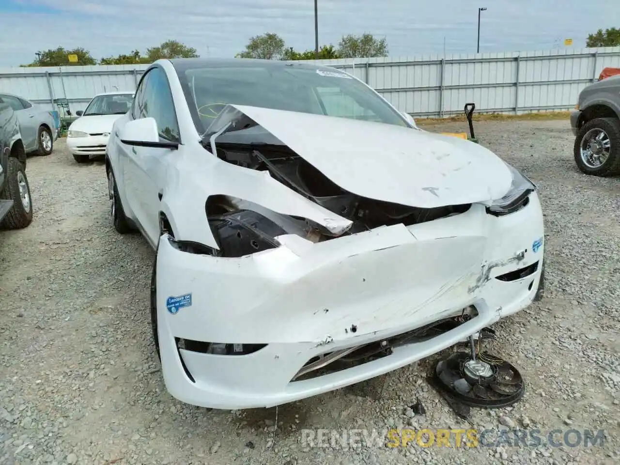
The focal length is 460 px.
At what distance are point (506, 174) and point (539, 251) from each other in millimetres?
407

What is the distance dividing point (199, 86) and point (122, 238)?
222 cm

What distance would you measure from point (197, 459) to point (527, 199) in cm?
191

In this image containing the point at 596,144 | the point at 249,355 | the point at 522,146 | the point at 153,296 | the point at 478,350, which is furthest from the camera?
the point at 522,146

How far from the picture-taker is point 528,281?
219 centimetres

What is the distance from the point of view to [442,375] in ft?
7.52

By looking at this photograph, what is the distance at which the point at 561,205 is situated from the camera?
5.07m

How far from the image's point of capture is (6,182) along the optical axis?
4.39m

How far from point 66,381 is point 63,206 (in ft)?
13.7

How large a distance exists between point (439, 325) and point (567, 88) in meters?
19.3

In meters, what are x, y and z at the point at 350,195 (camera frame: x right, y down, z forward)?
(0.19, -0.17, 2.14)

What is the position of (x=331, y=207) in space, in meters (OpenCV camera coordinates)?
(0.10, -0.11, 2.09)

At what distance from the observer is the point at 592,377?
7.45 ft

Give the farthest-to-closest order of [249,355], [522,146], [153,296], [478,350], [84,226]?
[522,146], [84,226], [478,350], [153,296], [249,355]

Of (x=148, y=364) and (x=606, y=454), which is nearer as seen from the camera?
(x=606, y=454)

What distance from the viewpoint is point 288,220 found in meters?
1.95

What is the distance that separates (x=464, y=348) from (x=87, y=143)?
27.2 feet

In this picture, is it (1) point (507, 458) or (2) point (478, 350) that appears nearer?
(1) point (507, 458)

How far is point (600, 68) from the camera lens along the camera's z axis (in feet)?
57.7

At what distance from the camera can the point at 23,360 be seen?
2576 mm

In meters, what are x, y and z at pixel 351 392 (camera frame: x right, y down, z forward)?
(0.20, 0.77, 2.22)

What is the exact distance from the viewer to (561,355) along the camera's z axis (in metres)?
2.46

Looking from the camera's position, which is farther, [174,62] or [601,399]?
[174,62]
